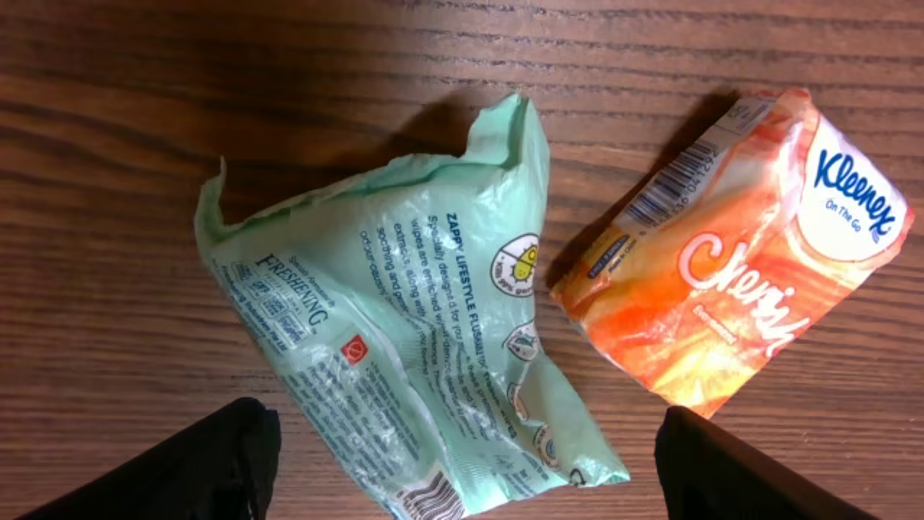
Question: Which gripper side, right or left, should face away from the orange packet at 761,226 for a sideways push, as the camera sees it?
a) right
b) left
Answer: b)

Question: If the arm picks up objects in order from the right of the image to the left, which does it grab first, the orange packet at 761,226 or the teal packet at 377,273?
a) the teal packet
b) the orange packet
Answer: b)

